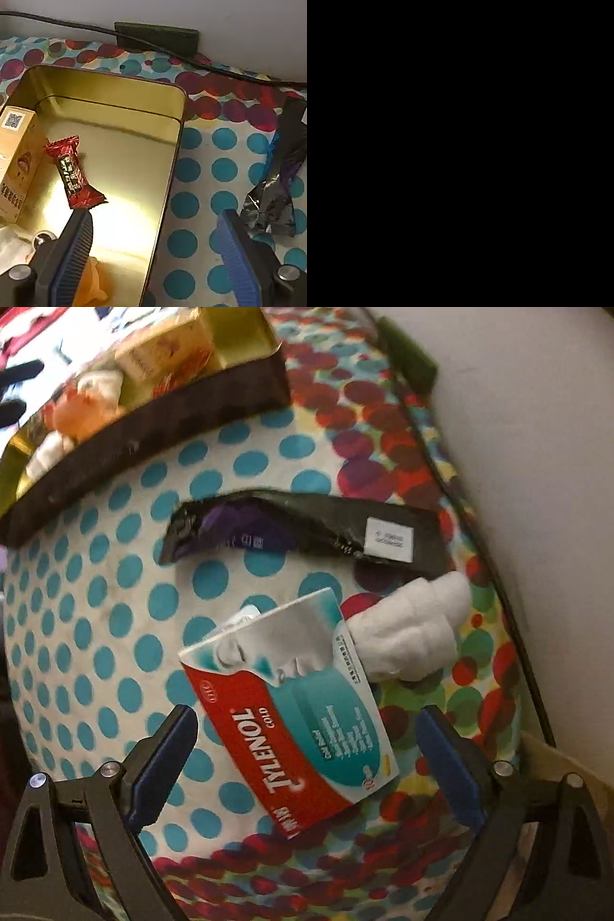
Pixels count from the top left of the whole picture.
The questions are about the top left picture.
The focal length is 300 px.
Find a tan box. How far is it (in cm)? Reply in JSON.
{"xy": [8, 164], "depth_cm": 20.4}
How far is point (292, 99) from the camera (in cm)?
30.2
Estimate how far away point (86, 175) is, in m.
0.259
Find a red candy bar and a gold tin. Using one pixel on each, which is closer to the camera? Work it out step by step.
Red candy bar: pixel (74, 174), depth ≈ 24.8 cm
Gold tin: pixel (110, 91), depth ≈ 27.3 cm
Compare the depths: 24.8 < 27.3
Answer: red candy bar
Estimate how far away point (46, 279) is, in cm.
6.9
